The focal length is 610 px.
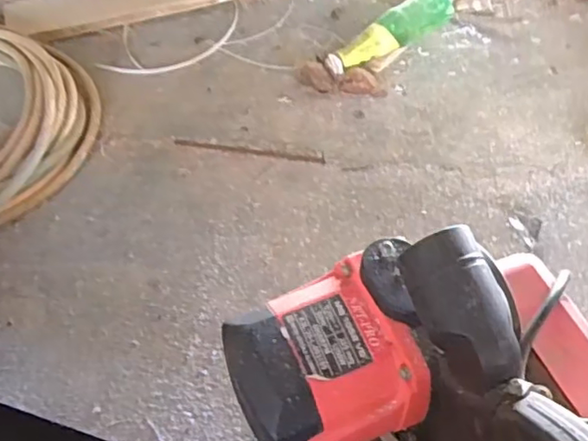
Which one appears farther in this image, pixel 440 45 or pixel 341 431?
pixel 440 45

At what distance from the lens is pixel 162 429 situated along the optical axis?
0.603 metres

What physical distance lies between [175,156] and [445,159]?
36.1 centimetres

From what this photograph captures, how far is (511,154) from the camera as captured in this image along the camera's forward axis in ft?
2.728

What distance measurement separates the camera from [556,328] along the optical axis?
1.227 feet

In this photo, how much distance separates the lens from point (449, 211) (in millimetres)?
769

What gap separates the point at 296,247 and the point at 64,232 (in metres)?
0.284

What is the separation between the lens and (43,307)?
2.344ft

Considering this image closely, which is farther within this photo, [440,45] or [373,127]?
[440,45]

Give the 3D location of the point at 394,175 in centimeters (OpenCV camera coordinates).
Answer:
(13.6, -5.4, 81.5)

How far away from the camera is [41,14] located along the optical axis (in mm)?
1025

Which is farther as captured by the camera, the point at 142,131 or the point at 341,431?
the point at 142,131

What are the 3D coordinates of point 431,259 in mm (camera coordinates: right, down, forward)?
(71, 21, 306)

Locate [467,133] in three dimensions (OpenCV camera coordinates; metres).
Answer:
(0.244, -0.116, 0.858)

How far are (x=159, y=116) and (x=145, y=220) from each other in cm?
18.3

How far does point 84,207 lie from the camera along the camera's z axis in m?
0.799

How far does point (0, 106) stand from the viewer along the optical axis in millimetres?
936

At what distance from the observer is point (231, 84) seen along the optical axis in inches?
36.98

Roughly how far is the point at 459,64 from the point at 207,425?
658 millimetres

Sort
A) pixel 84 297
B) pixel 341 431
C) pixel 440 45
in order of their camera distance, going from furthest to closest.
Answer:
pixel 440 45 → pixel 84 297 → pixel 341 431

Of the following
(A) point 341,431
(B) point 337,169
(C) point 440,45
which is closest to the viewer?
(A) point 341,431

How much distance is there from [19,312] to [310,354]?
1.590 ft

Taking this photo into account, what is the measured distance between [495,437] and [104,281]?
1.813 feet
